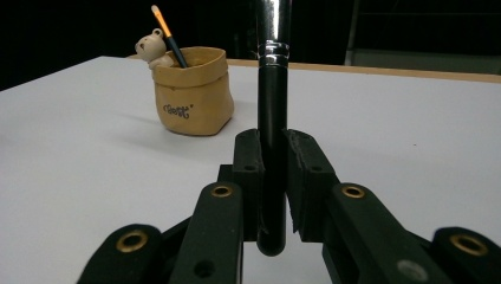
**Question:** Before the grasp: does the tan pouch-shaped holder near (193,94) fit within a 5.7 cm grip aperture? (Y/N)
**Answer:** N

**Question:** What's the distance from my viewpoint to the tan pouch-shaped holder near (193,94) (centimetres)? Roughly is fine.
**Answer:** 25 cm

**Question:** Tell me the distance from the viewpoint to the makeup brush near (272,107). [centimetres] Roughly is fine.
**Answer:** 9 cm

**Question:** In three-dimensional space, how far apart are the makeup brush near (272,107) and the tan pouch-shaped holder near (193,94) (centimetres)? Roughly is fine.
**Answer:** 17 cm

